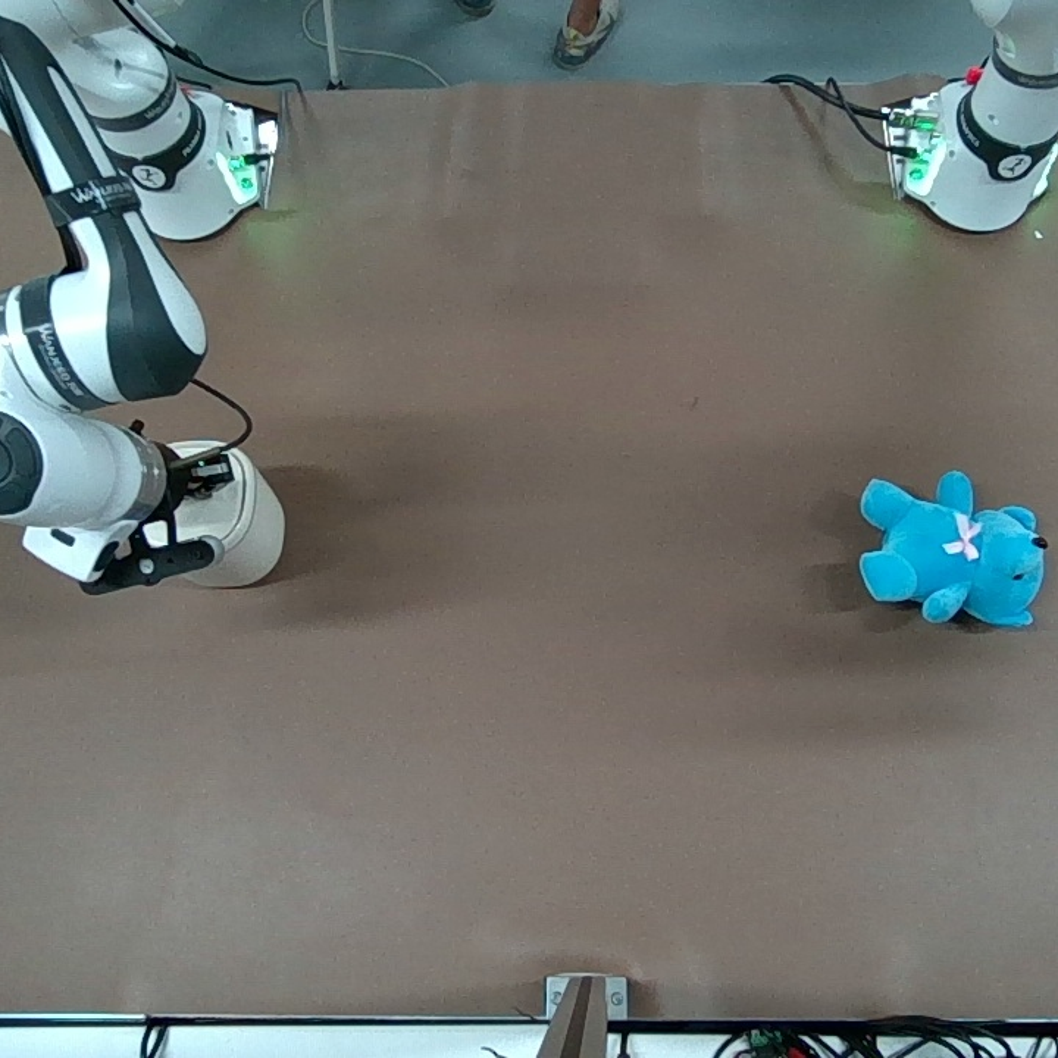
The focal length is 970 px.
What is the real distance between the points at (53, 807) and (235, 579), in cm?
30.4
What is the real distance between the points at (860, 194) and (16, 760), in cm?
124.8
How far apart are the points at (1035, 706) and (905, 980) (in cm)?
32.3
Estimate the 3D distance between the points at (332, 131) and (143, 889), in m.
0.997
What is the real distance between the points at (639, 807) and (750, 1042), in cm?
24.6
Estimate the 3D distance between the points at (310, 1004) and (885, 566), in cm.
73.7
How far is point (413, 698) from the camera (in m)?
1.077
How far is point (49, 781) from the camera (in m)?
1.053
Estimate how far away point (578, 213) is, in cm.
128.6
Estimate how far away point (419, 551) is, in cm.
113.6
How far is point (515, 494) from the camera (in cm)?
115.7
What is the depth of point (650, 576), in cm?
112.1
